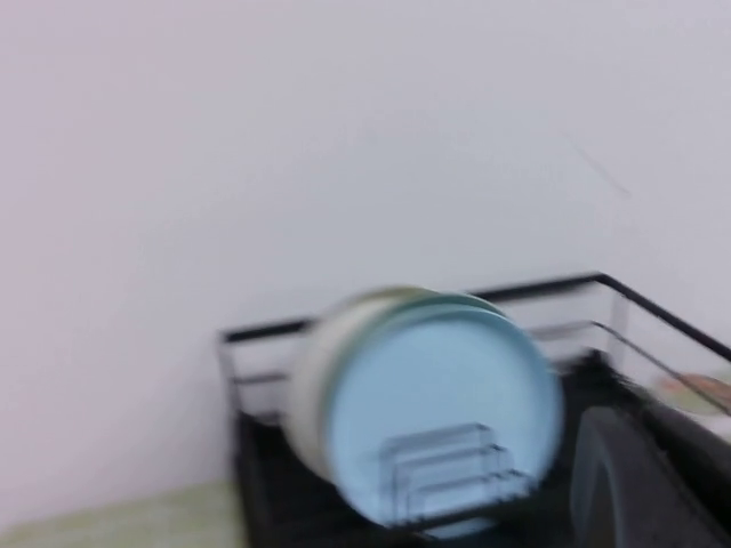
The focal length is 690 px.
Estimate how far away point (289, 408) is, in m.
0.569
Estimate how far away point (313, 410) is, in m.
0.555
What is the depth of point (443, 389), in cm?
57.1
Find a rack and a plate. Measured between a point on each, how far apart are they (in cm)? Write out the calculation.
Rack: at (292, 508), depth ≈ 59.7 cm
Plate: at (440, 364), depth ≈ 56.3 cm
Difference in the image plane ≈ 17.8 cm
Depth difference = 59.7 - 56.3 = 3.4 cm
Distance = sqrt(difference in the image plane^2 + depth difference^2) = sqrt(17.8^2 + 3.4^2) = 18.1 cm
